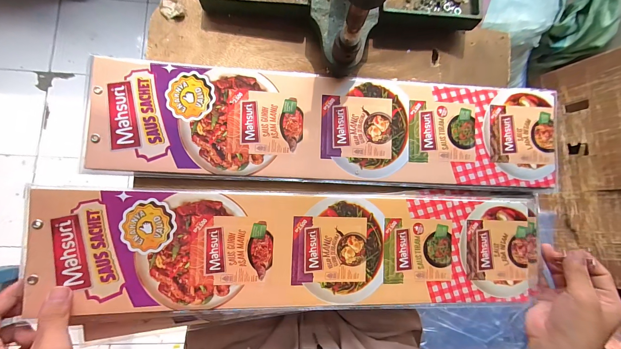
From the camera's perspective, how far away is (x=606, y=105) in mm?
949

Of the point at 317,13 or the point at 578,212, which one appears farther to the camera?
the point at 578,212

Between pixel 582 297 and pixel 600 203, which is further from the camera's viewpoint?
pixel 600 203

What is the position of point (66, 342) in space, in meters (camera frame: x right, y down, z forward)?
(-0.220, 0.152, 0.242)

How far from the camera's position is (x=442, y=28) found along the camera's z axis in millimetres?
357

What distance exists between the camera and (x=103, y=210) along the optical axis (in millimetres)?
277

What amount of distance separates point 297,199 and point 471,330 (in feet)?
3.34

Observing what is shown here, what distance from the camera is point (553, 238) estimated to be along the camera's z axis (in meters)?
1.04

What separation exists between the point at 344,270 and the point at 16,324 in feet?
1.11

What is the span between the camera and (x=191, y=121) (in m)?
0.31

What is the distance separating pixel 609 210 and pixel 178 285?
1389 mm

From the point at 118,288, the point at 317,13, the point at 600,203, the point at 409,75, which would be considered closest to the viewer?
the point at 118,288

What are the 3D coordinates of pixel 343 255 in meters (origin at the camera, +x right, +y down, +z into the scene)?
(0.039, 0.097, 0.320)

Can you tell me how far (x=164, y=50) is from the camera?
0.33 meters

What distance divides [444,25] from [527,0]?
843 millimetres

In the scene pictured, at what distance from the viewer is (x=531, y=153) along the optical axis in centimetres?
35.2

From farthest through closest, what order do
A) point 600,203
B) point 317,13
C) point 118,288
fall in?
point 600,203 → point 317,13 → point 118,288

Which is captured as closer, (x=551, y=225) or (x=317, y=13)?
(x=317, y=13)

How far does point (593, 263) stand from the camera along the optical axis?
1.060 ft

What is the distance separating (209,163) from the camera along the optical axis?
31.0 centimetres

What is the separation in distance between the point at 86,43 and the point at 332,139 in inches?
54.17

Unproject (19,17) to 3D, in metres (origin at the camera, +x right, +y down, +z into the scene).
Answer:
(-1.227, -0.662, 1.127)

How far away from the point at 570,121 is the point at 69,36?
2040 mm
